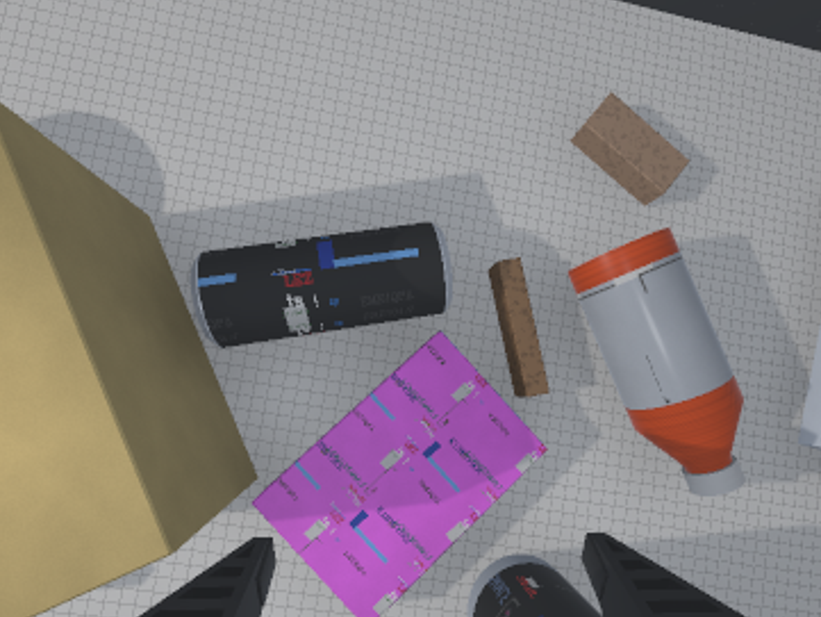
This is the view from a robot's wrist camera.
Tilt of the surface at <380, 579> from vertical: 90 degrees
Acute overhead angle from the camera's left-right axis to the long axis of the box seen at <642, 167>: 40 degrees
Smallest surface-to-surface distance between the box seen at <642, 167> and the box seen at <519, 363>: 9.5cm
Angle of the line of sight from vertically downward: 10 degrees
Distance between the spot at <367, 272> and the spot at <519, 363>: 10.5cm
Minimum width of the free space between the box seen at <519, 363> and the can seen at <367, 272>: 3.4cm
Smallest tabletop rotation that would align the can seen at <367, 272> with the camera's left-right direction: 10 degrees
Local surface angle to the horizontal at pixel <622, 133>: 0 degrees
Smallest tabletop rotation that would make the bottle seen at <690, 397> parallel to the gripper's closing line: 67 degrees
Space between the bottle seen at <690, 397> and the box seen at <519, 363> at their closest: 2.8cm
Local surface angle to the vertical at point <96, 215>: 0 degrees
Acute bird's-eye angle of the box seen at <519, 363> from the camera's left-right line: 78 degrees
